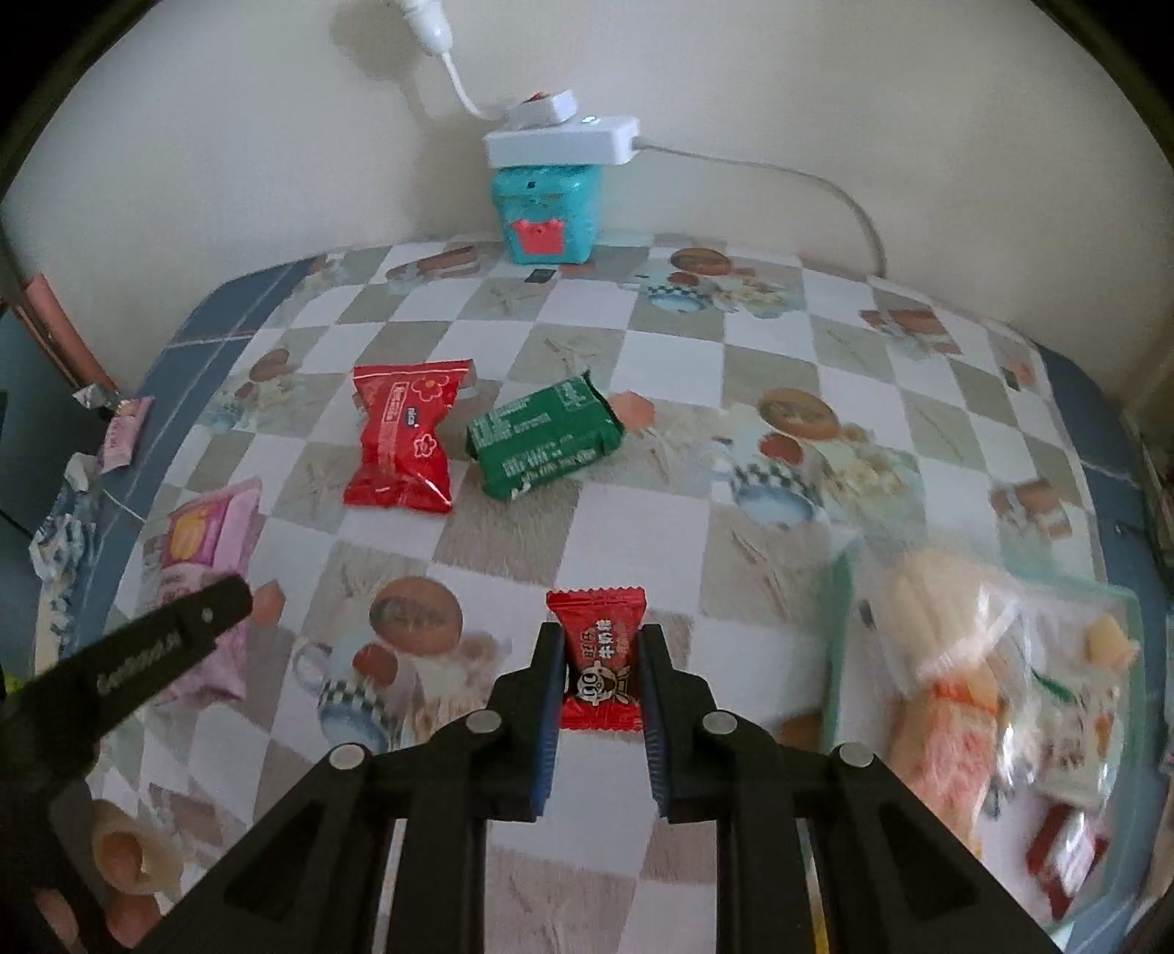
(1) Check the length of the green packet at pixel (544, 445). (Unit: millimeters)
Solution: 74 millimeters.
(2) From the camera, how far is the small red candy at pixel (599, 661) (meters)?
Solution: 0.116 meters.
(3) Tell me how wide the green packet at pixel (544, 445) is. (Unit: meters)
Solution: 0.048 meters.
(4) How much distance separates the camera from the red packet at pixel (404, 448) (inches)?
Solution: 8.3 inches.
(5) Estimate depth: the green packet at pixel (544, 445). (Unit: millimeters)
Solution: 220 millimeters.
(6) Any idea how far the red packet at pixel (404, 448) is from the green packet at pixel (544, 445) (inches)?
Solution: 2.8 inches.
